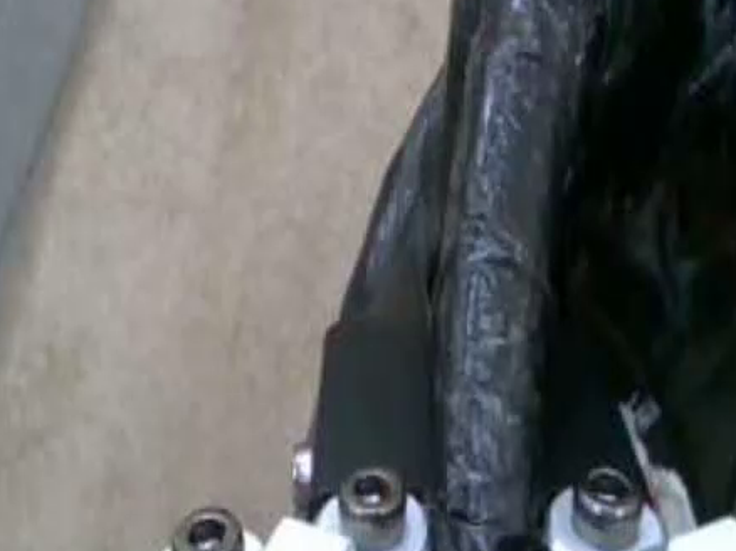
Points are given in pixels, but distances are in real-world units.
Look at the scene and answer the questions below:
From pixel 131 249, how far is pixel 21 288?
0.076m

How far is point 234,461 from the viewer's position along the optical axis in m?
0.489

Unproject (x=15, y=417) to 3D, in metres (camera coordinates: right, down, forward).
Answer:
(-0.220, 0.067, 0.515)

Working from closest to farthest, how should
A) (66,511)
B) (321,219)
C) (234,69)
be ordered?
(66,511) < (321,219) < (234,69)

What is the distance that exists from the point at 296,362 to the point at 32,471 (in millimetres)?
167

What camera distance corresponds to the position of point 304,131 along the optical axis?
583 millimetres

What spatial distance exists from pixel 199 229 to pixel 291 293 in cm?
7.7

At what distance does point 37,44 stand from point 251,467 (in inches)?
10.96

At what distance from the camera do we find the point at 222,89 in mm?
606

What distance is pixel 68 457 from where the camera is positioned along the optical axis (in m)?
0.500

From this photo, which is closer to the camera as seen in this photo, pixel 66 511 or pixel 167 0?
pixel 66 511

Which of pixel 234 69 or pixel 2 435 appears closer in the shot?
pixel 2 435

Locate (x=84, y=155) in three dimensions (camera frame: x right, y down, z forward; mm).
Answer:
(-202, -65, 593)

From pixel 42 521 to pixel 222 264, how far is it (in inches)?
6.33

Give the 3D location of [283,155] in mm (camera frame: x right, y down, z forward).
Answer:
(-58, -63, 576)

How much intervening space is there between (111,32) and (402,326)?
577 millimetres

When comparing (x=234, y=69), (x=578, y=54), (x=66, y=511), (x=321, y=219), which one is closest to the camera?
(x=578, y=54)

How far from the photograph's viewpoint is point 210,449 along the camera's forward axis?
49.4 centimetres

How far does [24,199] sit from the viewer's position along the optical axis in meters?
0.582

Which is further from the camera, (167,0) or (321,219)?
(167,0)

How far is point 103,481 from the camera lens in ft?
1.613

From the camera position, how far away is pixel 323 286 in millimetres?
531

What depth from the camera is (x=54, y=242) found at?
0.566 metres
